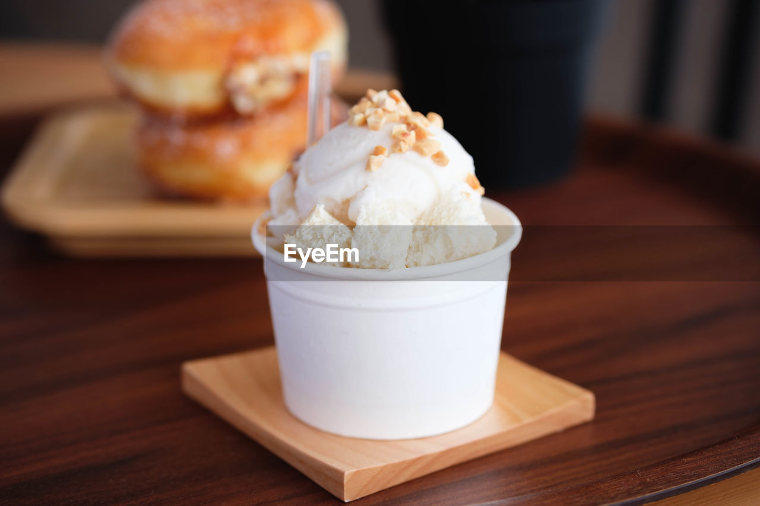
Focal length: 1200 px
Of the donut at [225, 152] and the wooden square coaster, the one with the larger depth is the donut.
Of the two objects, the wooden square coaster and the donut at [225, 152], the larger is the wooden square coaster.
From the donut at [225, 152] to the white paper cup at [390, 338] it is 10 in.
